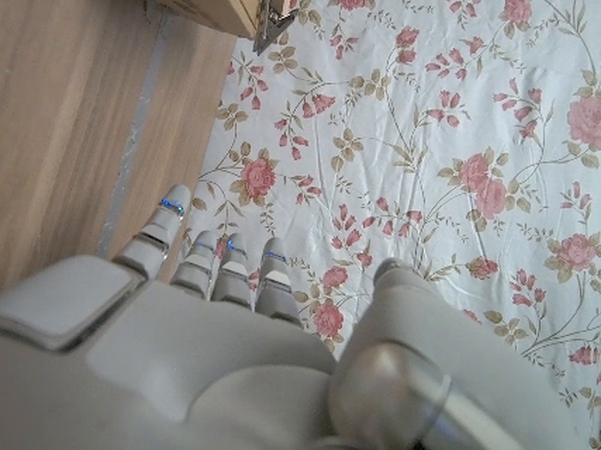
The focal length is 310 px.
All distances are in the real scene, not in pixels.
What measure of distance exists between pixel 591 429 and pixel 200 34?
815 millimetres

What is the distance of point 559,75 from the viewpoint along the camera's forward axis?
611 mm

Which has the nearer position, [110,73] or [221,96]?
[110,73]

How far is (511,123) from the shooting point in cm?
59.6

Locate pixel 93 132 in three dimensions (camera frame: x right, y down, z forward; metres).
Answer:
(-0.124, -0.051, 0.172)

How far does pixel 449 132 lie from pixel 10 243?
0.609m

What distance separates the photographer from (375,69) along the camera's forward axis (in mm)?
563

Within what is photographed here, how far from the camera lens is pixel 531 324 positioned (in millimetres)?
583

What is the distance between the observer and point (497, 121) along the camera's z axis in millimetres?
593

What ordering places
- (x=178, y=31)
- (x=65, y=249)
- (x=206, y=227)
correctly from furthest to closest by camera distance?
(x=206, y=227)
(x=178, y=31)
(x=65, y=249)

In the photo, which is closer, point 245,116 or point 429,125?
point 245,116

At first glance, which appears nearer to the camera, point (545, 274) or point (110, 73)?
point (110, 73)

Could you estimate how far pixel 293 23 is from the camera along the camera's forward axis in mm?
546

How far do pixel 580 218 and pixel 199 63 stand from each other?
0.645 metres

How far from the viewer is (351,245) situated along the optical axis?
0.540 metres

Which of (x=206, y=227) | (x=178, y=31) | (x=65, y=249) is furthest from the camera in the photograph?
(x=206, y=227)

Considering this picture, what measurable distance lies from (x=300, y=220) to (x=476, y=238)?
29.5cm

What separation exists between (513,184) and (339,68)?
1.118 feet

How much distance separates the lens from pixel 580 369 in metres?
0.587

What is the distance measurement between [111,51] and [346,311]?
46.4cm

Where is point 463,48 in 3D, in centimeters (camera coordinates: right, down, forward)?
(26.8, -27.6, 59.1)

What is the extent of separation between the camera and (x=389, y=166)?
55.9cm

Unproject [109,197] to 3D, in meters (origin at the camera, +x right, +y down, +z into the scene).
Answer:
(-0.140, -0.019, 0.209)
